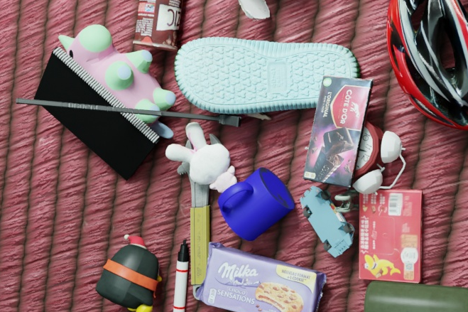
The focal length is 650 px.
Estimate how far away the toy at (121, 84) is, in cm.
106.1
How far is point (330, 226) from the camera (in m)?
0.96
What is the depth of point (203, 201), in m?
1.05
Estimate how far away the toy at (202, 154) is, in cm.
102.2
